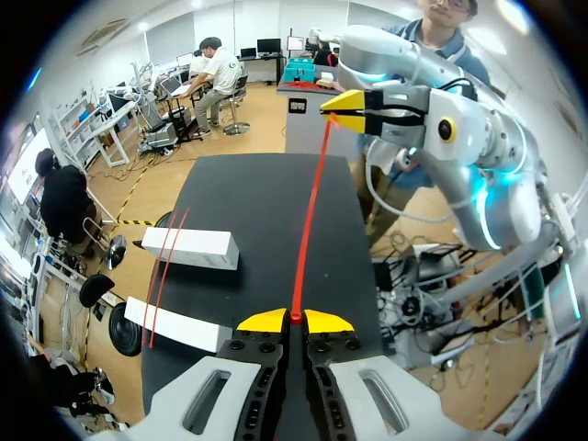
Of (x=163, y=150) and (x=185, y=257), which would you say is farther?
(x=163, y=150)

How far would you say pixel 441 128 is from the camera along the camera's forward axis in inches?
5.41

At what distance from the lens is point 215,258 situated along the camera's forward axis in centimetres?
45.3

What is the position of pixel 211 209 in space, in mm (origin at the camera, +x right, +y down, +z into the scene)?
(-301, -60, 630)

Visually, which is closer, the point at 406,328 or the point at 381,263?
the point at 406,328

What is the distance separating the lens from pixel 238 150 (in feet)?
6.887

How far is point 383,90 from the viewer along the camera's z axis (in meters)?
0.152

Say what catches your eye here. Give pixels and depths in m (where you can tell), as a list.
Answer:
- black bench [267,193]: 0.683 m
- thin red tape [312,203]

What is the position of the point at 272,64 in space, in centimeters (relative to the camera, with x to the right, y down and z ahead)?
(-59.4, -372.6, 328.4)

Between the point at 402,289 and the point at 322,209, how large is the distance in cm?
88.5

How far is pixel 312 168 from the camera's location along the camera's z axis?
769 mm

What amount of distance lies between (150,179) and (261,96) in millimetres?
2602

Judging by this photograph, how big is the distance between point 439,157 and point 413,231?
1671 mm

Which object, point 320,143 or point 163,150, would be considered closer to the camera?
point 320,143

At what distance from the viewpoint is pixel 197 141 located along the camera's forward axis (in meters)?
2.189

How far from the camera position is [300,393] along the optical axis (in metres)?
0.349

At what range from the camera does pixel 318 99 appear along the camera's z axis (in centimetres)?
141.0

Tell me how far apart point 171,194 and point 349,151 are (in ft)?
6.149
